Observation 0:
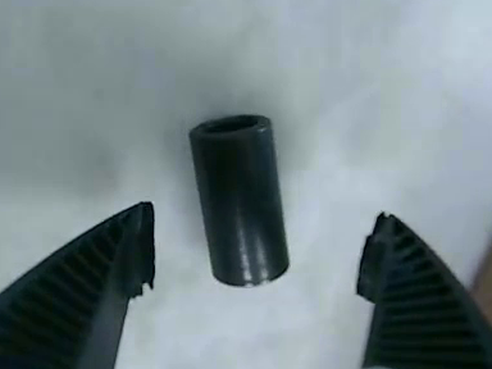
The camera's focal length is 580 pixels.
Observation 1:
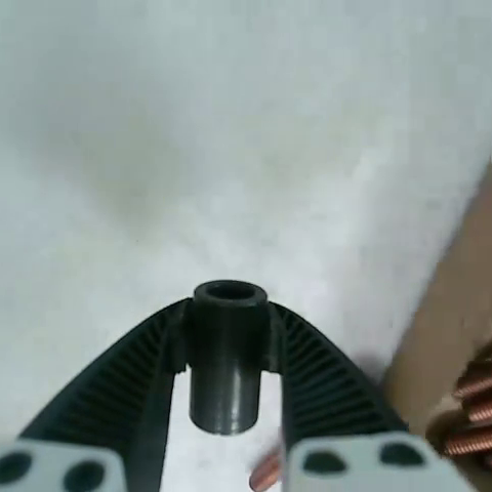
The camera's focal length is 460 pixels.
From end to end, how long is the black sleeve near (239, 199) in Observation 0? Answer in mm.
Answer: 38 mm.
